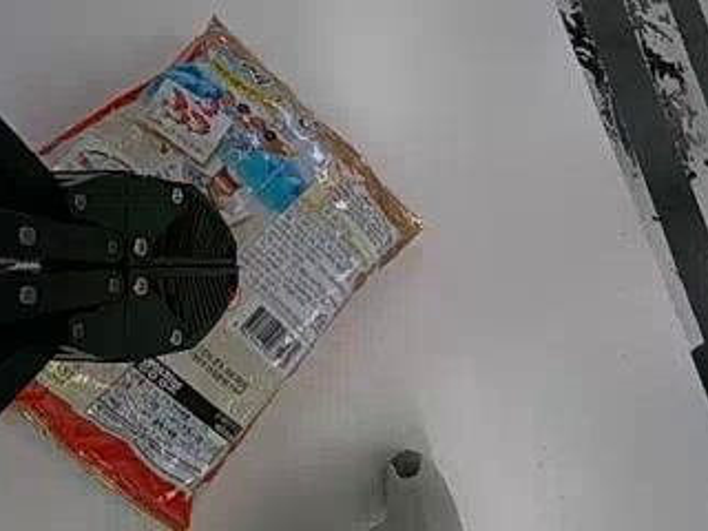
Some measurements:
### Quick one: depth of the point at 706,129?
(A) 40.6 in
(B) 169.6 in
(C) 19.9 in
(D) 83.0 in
D

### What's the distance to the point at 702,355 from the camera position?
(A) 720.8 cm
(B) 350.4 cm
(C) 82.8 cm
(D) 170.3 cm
D

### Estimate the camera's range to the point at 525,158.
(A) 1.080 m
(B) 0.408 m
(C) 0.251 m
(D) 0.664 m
B

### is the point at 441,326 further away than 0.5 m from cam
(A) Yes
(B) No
B

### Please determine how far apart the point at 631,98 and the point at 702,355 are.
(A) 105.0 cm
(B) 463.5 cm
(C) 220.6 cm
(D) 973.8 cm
A

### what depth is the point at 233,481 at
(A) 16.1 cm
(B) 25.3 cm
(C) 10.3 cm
B

